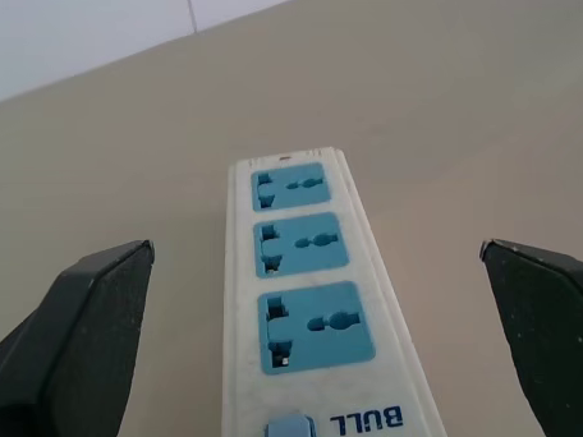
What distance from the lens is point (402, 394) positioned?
0.418 ft

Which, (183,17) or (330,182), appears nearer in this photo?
(330,182)

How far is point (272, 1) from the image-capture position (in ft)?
2.13

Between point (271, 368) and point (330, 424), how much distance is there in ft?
0.08

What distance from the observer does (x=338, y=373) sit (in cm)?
13.5

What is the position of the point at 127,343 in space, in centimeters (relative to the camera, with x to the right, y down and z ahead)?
(-2.8, 2.1, 8.5)

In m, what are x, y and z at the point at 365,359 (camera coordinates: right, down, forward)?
(0.020, 0.038, 0.138)

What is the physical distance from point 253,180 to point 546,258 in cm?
15.2

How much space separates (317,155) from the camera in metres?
0.23

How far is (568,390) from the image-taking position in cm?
7.7

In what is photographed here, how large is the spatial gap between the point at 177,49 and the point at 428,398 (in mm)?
490

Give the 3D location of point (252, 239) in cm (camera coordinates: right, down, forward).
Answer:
(-1.5, 0.8, 18.8)

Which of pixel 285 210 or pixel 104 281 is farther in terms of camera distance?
pixel 285 210

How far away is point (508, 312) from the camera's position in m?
0.10

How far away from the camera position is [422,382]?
5.13 inches

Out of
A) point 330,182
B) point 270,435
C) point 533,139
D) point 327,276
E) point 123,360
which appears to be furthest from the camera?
point 533,139

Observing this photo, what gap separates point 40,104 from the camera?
0.46 m

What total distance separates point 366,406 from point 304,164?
0.417ft

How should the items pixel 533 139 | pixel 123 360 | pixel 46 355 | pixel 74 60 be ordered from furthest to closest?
1. pixel 74 60
2. pixel 533 139
3. pixel 123 360
4. pixel 46 355

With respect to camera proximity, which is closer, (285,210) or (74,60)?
(285,210)

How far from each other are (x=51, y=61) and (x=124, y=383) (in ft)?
1.70

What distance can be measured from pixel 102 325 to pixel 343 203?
0.14m

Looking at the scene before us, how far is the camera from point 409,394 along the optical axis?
127 millimetres
